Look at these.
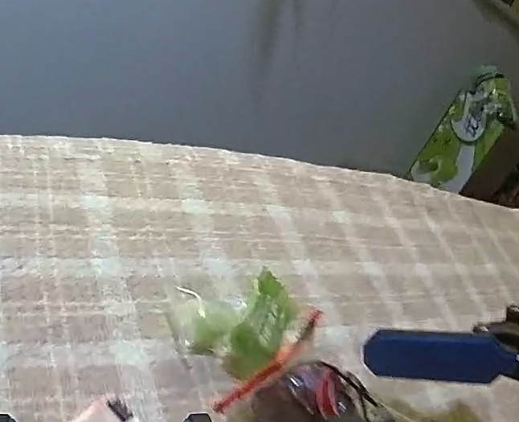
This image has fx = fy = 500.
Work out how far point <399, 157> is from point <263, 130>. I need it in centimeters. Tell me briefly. My estimate is 33.1 centimeters.
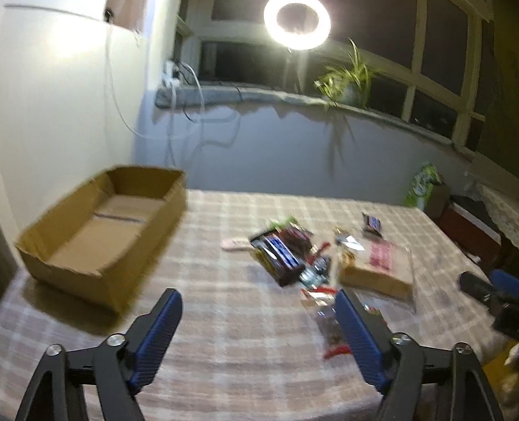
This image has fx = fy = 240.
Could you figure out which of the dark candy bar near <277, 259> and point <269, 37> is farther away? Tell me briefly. point <269, 37>
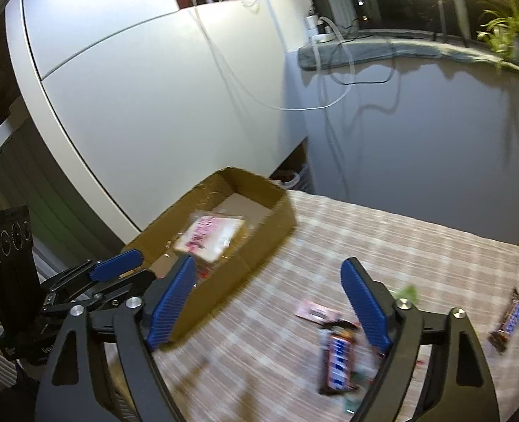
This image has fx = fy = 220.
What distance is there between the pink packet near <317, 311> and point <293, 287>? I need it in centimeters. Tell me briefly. The distance is about 4.5 centimeters.
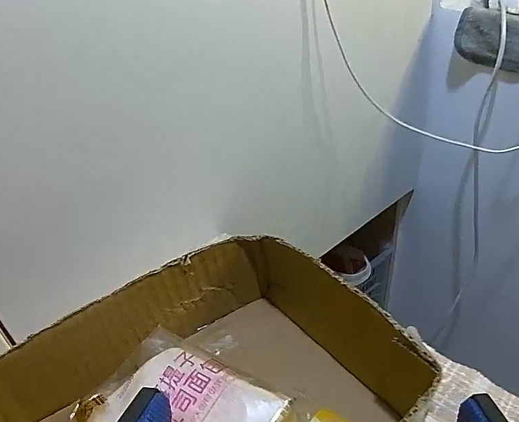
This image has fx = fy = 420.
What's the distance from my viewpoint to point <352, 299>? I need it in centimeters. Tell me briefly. That's 23.5 centimeters.
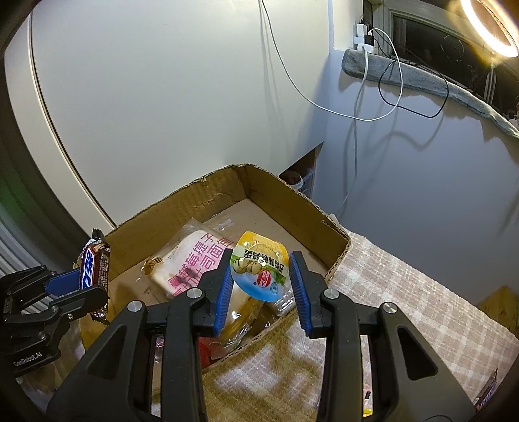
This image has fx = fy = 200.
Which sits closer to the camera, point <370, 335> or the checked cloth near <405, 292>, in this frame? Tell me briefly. Going with point <370, 335>.
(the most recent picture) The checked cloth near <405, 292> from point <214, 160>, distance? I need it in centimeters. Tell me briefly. Just about 35.3 centimeters.
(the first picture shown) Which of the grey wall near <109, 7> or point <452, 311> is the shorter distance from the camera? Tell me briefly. Point <452, 311> sits closer.
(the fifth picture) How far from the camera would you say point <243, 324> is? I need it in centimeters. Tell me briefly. 13.8 centimeters from the camera.
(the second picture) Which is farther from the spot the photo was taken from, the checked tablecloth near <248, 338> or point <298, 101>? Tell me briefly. That would be point <298, 101>.
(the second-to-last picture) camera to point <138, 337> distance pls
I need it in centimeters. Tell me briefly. Somewhere near 26.9 centimeters.
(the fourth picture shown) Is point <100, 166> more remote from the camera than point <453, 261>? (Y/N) N.
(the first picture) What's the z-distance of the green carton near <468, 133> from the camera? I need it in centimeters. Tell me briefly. Around 88.8 centimeters.
